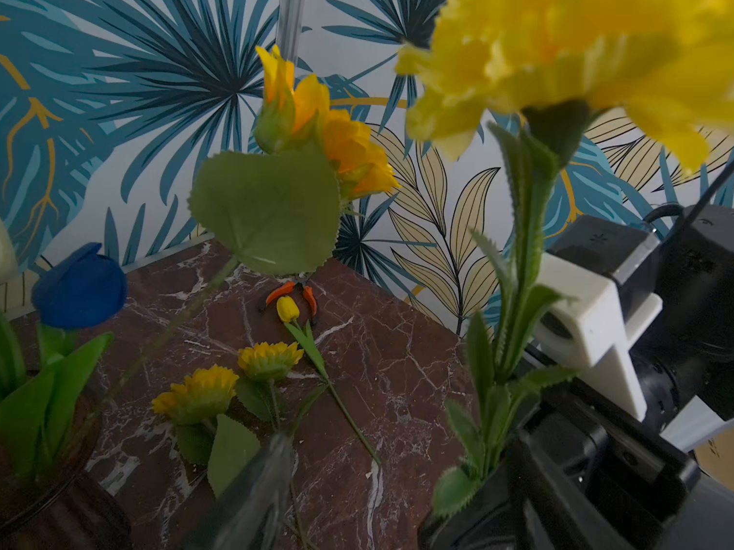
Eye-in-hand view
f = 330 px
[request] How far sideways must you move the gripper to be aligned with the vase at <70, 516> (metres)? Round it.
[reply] 0.22 m left
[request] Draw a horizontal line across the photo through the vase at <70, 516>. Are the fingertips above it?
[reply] yes
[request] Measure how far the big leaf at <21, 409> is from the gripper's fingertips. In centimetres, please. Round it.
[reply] 23 cm
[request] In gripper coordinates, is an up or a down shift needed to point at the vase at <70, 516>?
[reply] down
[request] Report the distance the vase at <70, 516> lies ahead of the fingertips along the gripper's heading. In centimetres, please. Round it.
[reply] 6 cm
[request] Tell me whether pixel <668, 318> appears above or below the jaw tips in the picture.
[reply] above
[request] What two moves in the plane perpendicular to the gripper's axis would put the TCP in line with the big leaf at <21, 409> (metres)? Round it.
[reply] 0.21 m left, 0.07 m down
